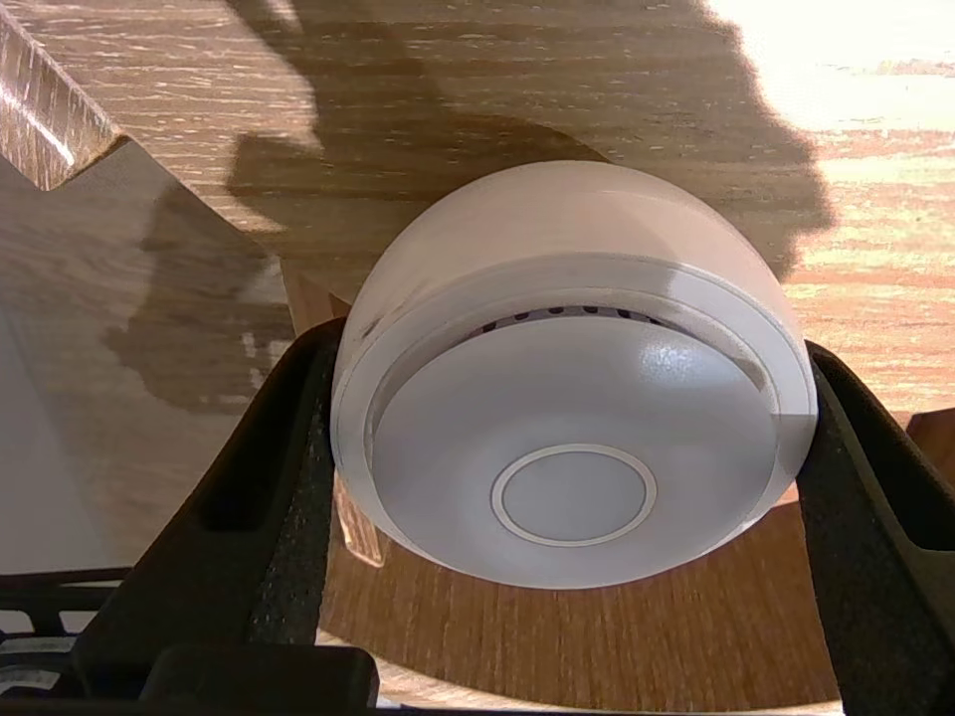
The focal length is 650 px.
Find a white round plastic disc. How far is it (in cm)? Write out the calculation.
Location: (575, 441)
Edge pixels: (372, 466), (775, 436)
Span in pixels = sqrt((775 - 372)^2 + (466 - 436)^2) = 404 px
True span: about 6.6 cm
Distance from the camera = focal length * true span / span in pixels = 650 * 6.6 / 404 = 10.6 cm
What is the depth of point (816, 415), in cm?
10.6
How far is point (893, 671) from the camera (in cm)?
8.2
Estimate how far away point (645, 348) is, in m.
0.093
